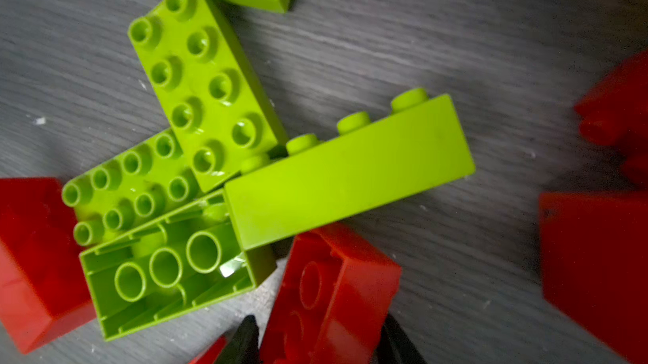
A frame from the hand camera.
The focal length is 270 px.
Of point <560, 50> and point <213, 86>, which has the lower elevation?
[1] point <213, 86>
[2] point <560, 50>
2
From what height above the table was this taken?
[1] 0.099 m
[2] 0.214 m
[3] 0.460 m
1
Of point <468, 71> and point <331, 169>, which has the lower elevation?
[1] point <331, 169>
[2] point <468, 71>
2
